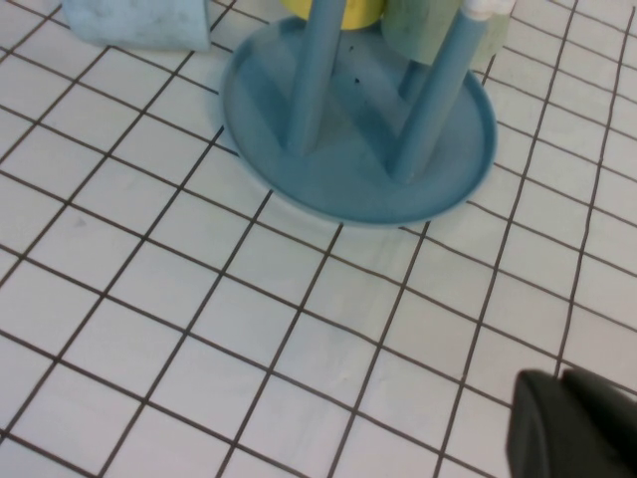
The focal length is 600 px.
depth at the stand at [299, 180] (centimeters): 37.6
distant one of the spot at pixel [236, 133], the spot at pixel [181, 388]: spot at pixel [236, 133]
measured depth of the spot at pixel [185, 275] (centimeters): 33.5
